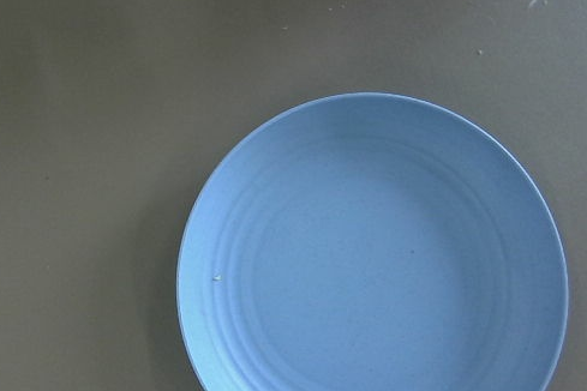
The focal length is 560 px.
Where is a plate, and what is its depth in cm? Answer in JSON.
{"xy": [373, 271], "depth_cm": 34.6}
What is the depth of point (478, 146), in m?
0.336
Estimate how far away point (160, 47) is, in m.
0.358
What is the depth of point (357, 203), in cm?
34.9
